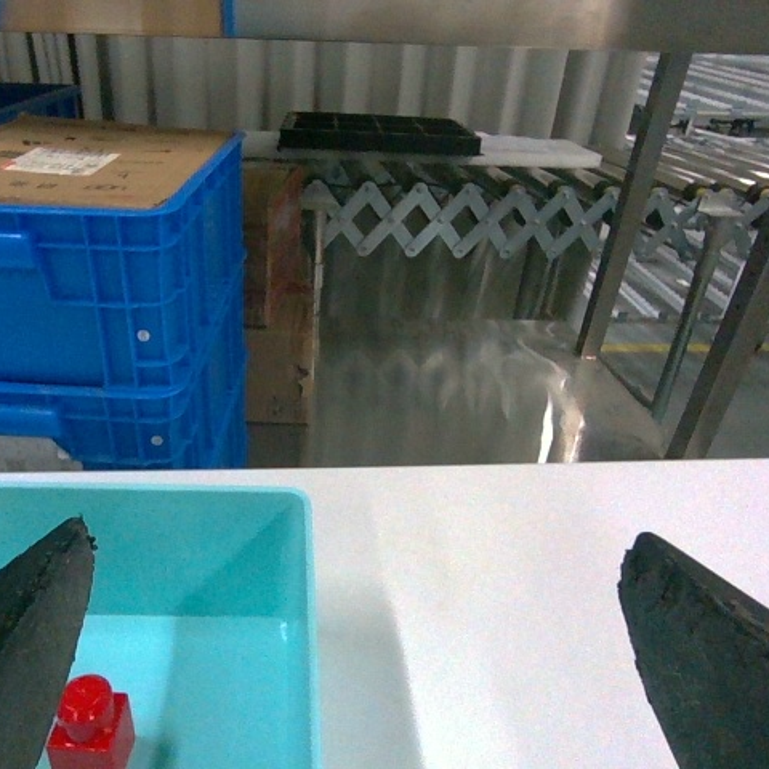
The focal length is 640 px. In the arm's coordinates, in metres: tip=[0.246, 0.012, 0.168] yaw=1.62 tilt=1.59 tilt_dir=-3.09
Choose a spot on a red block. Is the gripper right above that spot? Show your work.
Red block: pixel (92, 726)
Where the gripper would land: below the picture
Error right in the picture ~ -0.100 m
Error up in the picture ~ 0.105 m
Picture right, in the arm's axes = (cos(yaw), sin(yaw)) = (cos(1.62), sin(1.62)) = (-0.049, 0.999)
Picture up, in the arm's axes = (-sin(yaw), cos(yaw)) = (-0.999, -0.049)
Move = error right * picture right + error up * picture up = -0.100 * (-0.049, 0.999) + 0.105 * (-0.999, -0.049) = (-0.100, -0.105) m
New position = tip + move = (0.246, 0.012) + (-0.100, -0.105) = (0.146, -0.093) m
Length of the move = sqrt((-0.100)**2 + (-0.105)**2) = 0.145 m
Lined up (within 0.02 m)? 0.145 >= 0.02, so no
